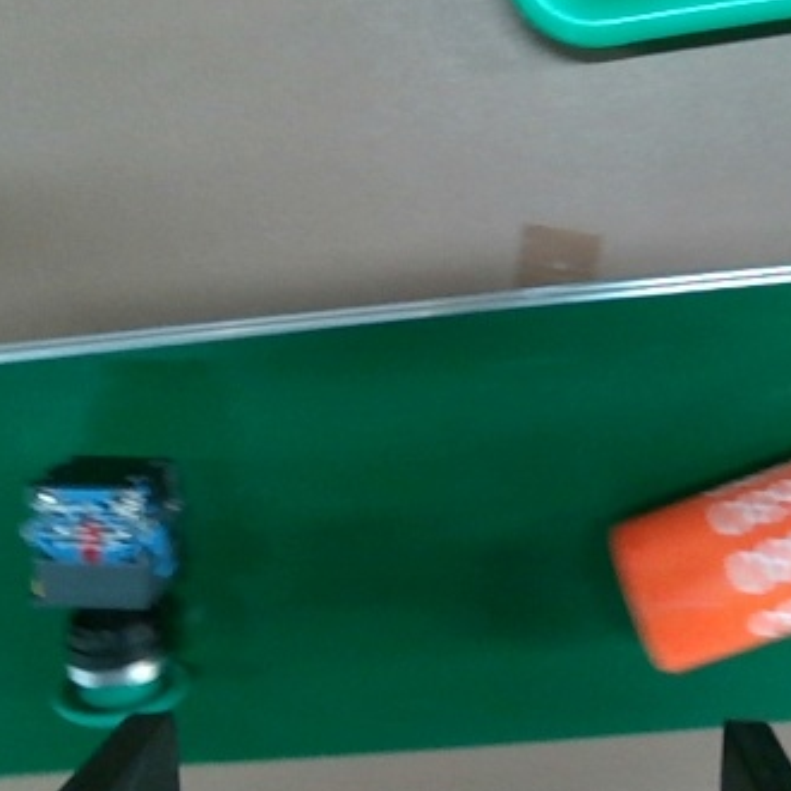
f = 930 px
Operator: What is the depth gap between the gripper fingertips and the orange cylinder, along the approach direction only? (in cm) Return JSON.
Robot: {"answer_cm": 9.3}
